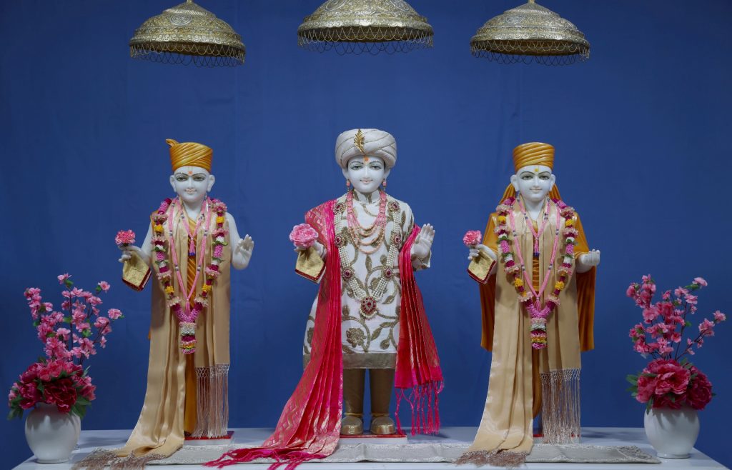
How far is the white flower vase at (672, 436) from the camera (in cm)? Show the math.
Endpoints: (644, 428), (699, 428)
Actual span ≈ 27.9 cm
Apparent span = 699 − 644 = 55 px
Focal length ≈ 1320 px
Distance = focal length × actual span ÷ apparent span = 1320 × 27.9 ÷ 55 = 669.6 cm
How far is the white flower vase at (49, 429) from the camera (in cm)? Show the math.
Endpoints: (50, 404), (50, 463)
Actual span ≈ 29.2 cm
Apparent span = 463 − 404 = 59 px
Distance = focal length × actual span ÷ apparent span = 1320 × 29.2 ÷ 59 = 653.3 cm
